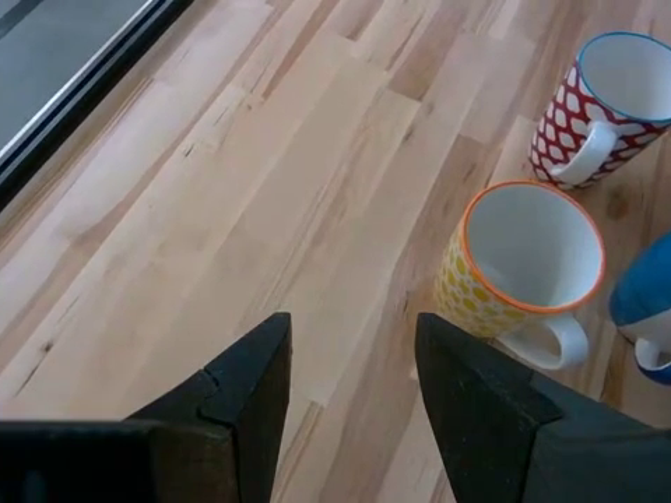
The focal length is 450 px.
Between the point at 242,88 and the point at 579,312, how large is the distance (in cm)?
36.1

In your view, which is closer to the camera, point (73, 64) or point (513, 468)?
point (513, 468)

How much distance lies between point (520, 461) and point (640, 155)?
467 millimetres

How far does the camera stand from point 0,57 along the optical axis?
1.53 m

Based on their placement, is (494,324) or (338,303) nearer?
(494,324)

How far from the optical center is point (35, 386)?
0.32 metres

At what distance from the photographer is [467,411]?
8.0cm

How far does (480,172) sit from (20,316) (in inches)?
15.78

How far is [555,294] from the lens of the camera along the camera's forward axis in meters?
0.30

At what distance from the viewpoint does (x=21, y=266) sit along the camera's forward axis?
353 millimetres

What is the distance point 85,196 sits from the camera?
38.2cm

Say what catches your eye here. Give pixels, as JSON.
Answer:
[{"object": "red-patterned white mug", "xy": [608, 104]}]

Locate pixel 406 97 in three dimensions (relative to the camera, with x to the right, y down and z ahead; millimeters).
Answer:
(69, -151, 447)

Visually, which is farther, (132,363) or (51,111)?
(51,111)

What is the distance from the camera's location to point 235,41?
0.47 meters

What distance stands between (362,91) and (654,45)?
23.4 cm

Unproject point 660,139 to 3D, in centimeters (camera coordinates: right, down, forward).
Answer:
(31.1, -10.8, 44.2)

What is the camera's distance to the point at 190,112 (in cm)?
42.6
